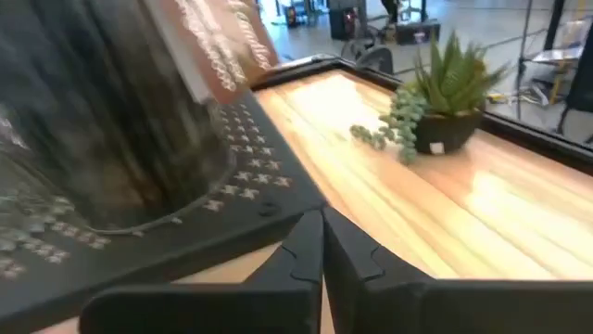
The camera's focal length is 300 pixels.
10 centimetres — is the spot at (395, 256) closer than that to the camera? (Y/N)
Y

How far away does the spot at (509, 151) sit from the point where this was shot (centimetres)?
35.2 centimetres

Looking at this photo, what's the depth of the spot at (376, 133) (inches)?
15.9 inches

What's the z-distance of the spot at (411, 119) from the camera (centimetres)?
33.6 centimetres

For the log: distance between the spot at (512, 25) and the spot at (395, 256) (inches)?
174.6 inches

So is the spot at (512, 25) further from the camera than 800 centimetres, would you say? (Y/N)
N

